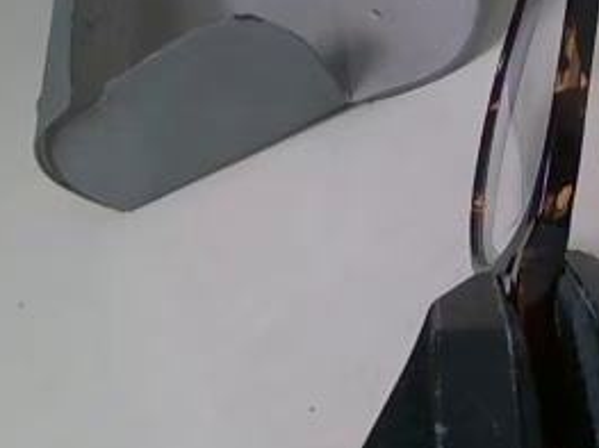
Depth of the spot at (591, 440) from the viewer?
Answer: Looks like 6.5cm.
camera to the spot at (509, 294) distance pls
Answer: Roughly 8.4cm.
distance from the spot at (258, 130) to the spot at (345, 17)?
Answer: Roughly 3.0cm in a straight line.
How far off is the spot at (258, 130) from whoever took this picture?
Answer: 17.4cm or so.
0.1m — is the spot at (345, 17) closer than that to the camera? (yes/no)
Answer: No.
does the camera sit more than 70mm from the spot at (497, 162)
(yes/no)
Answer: Yes.
